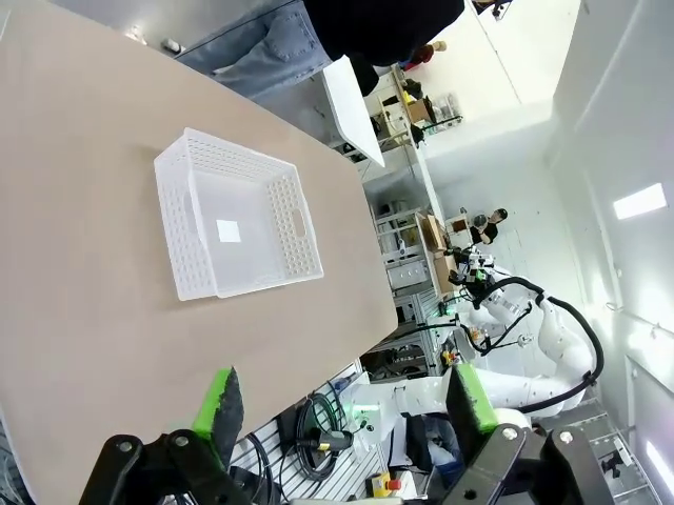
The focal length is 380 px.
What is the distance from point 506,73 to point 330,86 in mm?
3823

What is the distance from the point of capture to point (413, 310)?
250.6cm

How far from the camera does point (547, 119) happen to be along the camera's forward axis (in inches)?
150.17

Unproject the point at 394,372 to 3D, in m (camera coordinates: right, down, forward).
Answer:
(0.424, 0.841, 2.687)

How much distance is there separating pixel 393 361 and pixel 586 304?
11.248ft

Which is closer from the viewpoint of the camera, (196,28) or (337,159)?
(337,159)

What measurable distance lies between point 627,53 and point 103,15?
10.101 feet

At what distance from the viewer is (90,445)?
0.907 feet

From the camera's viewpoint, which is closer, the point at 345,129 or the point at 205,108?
the point at 205,108

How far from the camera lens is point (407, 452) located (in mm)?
2246

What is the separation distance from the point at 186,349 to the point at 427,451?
231.6cm

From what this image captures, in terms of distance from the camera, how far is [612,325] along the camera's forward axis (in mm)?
3619

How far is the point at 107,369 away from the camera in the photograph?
32.7 centimetres

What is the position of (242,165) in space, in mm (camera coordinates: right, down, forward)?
(-151, -148, 590)

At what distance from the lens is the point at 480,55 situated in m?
4.145

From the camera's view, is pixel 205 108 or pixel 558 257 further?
pixel 558 257

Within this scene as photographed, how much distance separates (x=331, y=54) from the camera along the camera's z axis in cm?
115.5

